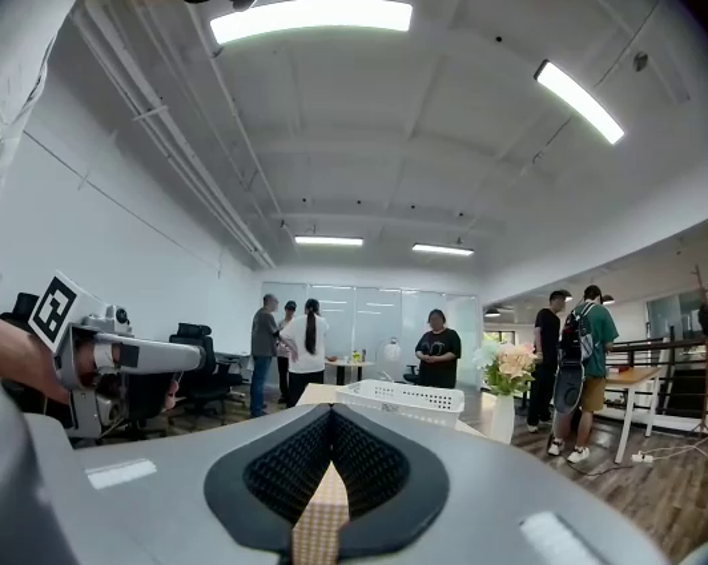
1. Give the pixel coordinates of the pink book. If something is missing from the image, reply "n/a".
n/a
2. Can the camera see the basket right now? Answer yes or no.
Yes
